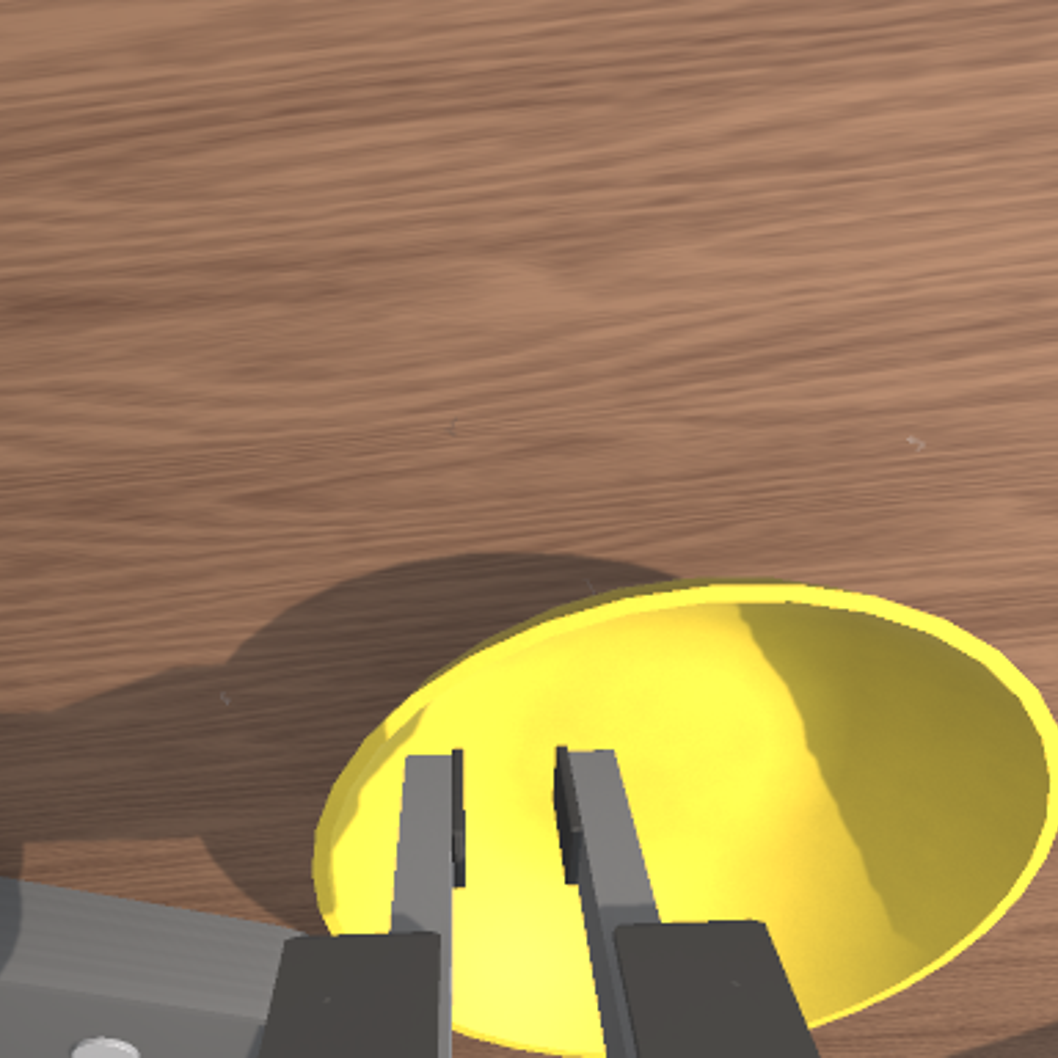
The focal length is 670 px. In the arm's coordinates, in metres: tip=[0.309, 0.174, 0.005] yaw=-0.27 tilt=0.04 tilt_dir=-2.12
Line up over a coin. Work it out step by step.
Coin: at (106, 1048)
Spot straight below the gripper: (500, 651)
Gap right in the image ~ -0.131 m
Gap up in the image ~ -0.180 m
Image right, in the arm's axes = (cos(yaw), sin(yaw)) = (cos(-0.27), sin(-0.27)) = (0.964, -0.267)
Image up, in the arm's axes = (-sin(yaw), cos(yaw)) = (0.267, 0.964)
Move = gap right * image right + gap up * image up = -0.131 * (0.964, -0.267) + (-0.180) * (0.267, 0.964) = (-0.174, -0.139) m
Goal = tip + move = (0.309, 0.174) + (-0.174, -0.139) = (0.135, 0.035) m
Length of the move = sqrt((-0.174)**2 + (-0.139)**2) = 0.223 m
Lined up already (within 0.02 m)? 0.223 >= 0.02, so no
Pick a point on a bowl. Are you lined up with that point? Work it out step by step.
Bowl: at (731, 789)
Spot straight below the gripper: (500, 651)
Gap right in the image ~ 0.060 m
Gap up in the image ~ -0.059 m
Image right, in the arm's axes = (cos(yaw), sin(yaw)) = (cos(-0.27), sin(-0.27)) = (0.964, -0.267)
Image up, in the arm's axes = (-sin(yaw), cos(yaw)) = (0.267, 0.964)
Move = gap right * image right + gap up * image up = 0.060 * (0.964, -0.267) + (-0.059) * (0.267, 0.964) = (0.042, -0.073) m
Goal = tip + move = (0.309, 0.174) + (0.042, -0.073) = (0.351, 0.101) m
Length of the move = sqrt(0.042**2 + (-0.073)**2) = 0.084 m
Lined up (within 0.02 m)? 0.084 >= 0.02, so no
